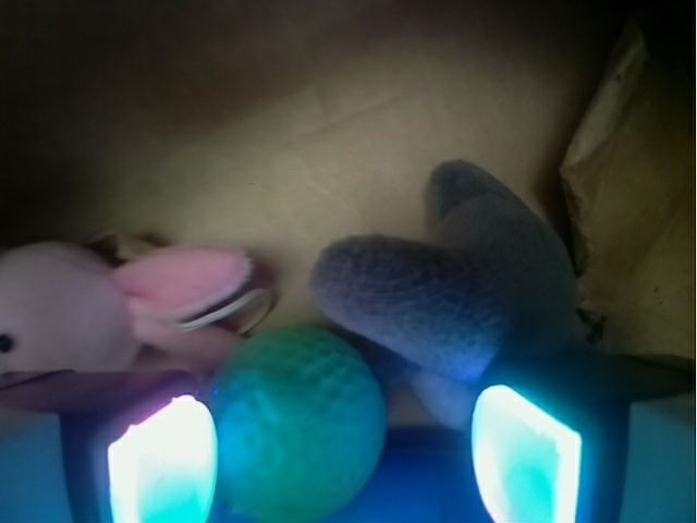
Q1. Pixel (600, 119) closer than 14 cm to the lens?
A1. Yep.

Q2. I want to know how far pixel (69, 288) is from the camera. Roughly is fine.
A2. About 7 cm from the camera.

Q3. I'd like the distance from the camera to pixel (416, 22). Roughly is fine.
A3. Around 9 cm.

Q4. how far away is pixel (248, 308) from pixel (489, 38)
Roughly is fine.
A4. Best guess: 10 cm.

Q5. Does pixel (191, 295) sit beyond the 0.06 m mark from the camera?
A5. Yep.

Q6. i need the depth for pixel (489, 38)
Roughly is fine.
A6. Approximately 9 cm.

